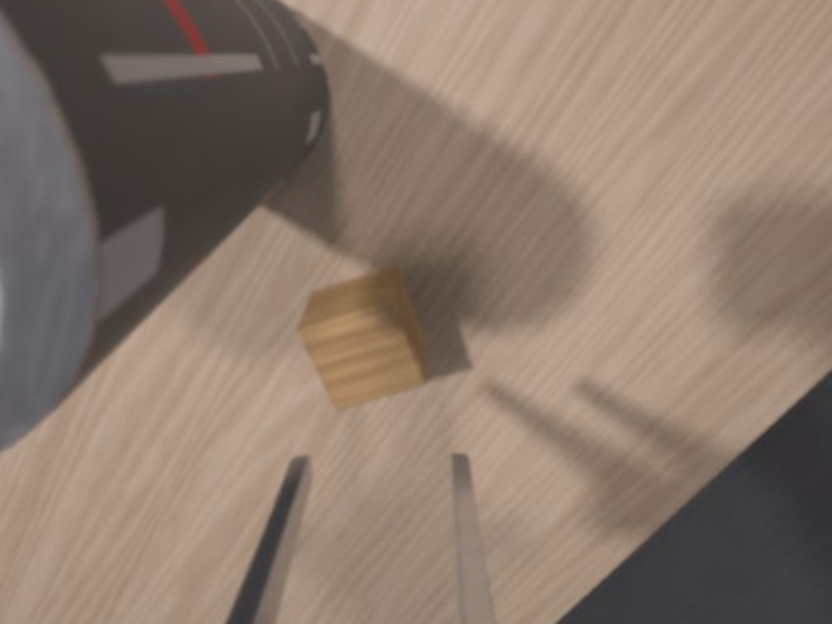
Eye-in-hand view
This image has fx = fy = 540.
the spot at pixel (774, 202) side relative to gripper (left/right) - right
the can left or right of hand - left
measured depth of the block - 6 in
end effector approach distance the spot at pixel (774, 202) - 3 in
